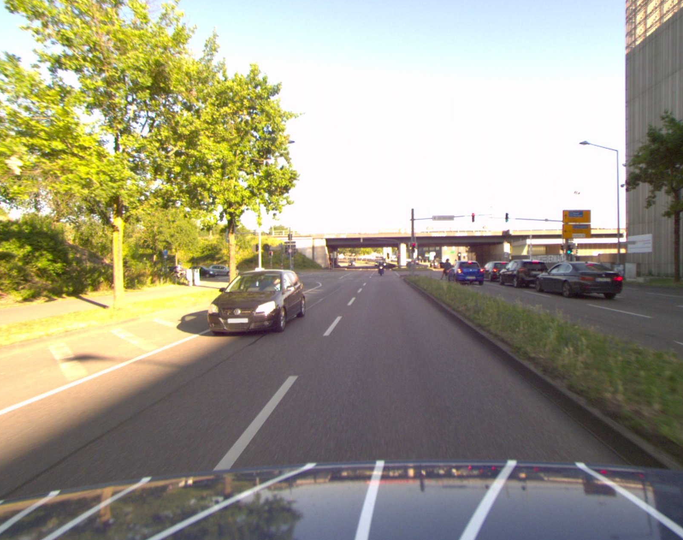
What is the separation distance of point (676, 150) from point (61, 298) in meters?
31.3

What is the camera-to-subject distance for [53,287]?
1923 cm

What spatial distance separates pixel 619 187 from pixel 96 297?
3293 cm

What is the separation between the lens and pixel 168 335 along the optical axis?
1025cm

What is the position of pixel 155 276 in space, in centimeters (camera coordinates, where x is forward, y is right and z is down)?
(2760, -1215, 40)

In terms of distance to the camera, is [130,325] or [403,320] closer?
[403,320]

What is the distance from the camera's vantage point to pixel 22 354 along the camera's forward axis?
28.4 ft

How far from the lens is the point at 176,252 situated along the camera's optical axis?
79486 mm

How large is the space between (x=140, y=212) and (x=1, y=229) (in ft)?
36.3

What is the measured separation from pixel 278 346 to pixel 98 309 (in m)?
10.2

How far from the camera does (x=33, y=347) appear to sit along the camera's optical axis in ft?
29.2

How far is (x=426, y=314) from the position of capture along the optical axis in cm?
1175

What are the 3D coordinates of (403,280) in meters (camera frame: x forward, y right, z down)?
(30.35, 5.14, 0.85)

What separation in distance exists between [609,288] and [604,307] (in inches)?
62.9

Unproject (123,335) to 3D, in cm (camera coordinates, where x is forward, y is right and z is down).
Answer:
(1079, -553, 168)

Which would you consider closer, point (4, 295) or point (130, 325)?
point (130, 325)

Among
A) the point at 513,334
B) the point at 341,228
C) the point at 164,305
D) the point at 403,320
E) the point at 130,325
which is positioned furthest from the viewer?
the point at 341,228

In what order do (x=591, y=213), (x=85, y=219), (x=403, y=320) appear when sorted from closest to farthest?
(x=403, y=320), (x=85, y=219), (x=591, y=213)

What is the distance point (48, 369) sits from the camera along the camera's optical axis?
7.39 meters

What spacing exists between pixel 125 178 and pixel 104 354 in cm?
472

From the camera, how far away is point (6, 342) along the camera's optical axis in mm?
9676

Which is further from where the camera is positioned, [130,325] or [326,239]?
[326,239]

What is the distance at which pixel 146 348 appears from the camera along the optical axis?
8810 mm
